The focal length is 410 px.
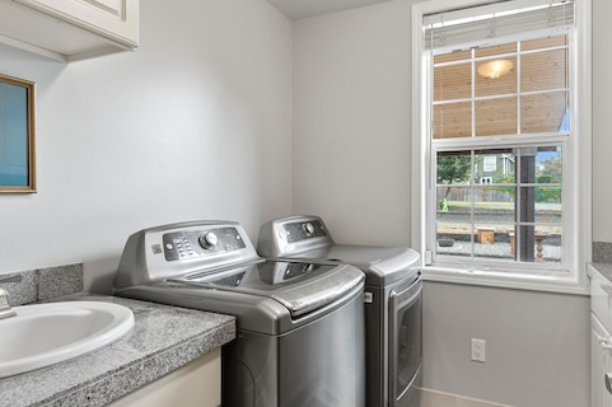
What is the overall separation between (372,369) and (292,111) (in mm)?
1826

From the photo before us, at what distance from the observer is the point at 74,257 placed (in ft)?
4.85

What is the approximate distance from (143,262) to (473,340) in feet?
6.13

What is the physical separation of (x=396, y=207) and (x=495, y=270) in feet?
2.24

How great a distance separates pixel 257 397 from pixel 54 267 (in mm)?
835

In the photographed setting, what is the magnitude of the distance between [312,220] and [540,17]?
1.72 m

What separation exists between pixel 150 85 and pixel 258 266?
36.2 inches

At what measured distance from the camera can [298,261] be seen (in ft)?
6.26

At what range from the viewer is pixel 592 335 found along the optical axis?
79.8 inches

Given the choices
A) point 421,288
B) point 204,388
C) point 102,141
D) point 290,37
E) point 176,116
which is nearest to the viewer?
point 204,388

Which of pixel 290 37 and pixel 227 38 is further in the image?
pixel 290 37

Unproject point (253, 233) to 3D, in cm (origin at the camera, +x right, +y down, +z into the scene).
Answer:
(-32, 18, 247)

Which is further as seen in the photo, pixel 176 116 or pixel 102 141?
pixel 176 116

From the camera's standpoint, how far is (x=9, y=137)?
128 cm

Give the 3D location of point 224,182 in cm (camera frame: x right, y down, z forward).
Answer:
(-44, -11, 223)

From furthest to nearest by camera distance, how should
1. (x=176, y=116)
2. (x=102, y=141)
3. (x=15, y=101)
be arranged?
(x=176, y=116), (x=102, y=141), (x=15, y=101)

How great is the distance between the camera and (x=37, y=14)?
1075 millimetres

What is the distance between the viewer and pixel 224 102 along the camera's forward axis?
7.34 ft

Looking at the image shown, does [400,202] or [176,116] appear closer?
[176,116]

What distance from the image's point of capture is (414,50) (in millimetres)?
2483

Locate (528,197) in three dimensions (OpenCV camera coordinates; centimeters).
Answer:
(128, -3, 233)

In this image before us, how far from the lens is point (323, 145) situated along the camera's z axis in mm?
2771

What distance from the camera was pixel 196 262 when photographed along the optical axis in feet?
5.35
